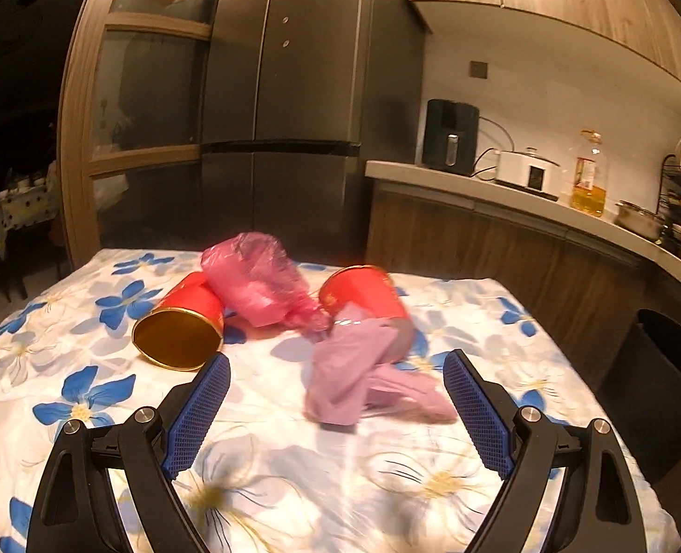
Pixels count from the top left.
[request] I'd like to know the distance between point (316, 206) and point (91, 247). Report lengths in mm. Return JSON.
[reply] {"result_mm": 846}
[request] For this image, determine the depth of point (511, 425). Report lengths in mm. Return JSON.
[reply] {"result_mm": 63}
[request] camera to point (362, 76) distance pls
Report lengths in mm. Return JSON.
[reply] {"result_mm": 672}
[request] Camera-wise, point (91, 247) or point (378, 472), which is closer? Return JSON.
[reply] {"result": "point (378, 472)"}
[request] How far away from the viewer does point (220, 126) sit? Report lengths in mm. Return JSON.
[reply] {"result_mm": 929}
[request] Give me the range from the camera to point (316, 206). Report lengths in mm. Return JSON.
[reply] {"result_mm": 840}
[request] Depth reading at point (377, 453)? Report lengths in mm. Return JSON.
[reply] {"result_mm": 158}
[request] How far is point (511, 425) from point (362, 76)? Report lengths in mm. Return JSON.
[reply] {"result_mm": 863}
